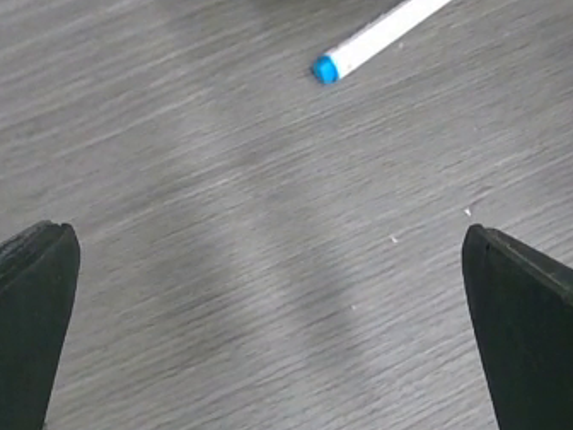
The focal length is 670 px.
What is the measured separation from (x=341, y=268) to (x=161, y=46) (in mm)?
121

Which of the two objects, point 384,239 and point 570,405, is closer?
point 570,405

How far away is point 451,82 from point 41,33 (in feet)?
0.582

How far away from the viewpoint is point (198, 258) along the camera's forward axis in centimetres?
27.3

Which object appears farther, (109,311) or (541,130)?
(541,130)

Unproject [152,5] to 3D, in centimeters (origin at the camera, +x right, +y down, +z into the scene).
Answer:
(-5.8, -9.0, 28.2)

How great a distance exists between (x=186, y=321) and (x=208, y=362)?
0.018 metres

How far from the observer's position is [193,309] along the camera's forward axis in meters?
0.271

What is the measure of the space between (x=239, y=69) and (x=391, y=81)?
0.066m

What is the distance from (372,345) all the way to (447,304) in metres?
0.036

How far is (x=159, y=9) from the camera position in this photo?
28.2 cm

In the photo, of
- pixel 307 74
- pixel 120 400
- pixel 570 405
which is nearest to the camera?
pixel 570 405

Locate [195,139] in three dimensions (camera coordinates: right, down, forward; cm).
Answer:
(-3.8, -3.2, 27.8)

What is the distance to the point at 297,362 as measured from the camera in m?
0.273

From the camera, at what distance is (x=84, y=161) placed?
27.3 centimetres

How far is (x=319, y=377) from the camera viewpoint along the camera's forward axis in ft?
0.895

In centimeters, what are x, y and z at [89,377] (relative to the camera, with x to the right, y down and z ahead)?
(-7.6, 6.3, 26.4)

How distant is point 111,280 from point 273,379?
7.5cm

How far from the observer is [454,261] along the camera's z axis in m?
0.283

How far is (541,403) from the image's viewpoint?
0.110 meters

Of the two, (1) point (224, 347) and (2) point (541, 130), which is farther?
(2) point (541, 130)

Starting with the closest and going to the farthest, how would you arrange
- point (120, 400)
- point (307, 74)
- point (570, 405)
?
point (570, 405)
point (120, 400)
point (307, 74)

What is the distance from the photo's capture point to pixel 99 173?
27.3 cm
